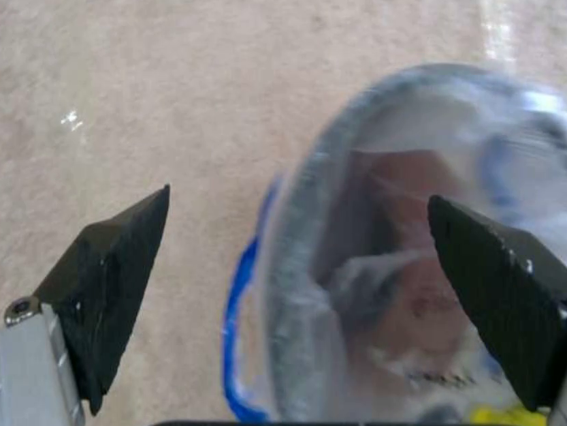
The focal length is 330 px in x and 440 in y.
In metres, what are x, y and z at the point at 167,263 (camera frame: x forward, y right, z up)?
(0.431, -0.153, -0.049)

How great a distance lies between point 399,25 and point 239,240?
0.33m

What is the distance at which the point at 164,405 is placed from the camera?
425mm

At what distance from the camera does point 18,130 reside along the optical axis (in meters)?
0.41

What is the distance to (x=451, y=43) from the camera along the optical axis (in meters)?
0.50

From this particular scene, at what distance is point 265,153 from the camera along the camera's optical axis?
1.478ft

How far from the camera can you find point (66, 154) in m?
0.41

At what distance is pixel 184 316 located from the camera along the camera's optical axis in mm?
432

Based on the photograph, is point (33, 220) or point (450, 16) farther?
point (450, 16)

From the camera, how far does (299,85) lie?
1.496ft

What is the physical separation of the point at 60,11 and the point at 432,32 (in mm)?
521

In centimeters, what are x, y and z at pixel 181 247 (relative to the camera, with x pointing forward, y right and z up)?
(43.4, -13.5, -3.3)

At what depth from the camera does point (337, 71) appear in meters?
0.46

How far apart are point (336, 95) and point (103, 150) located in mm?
319

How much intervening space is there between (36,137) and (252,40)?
0.30 meters

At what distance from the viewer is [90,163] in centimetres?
42.0

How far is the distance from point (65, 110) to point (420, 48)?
1.640 ft

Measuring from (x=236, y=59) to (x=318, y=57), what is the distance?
0.377 feet

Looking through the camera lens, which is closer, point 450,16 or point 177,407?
point 177,407

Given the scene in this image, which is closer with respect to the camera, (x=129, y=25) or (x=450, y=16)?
(x=129, y=25)

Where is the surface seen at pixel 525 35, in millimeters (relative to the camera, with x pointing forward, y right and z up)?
(513, 373, 205)
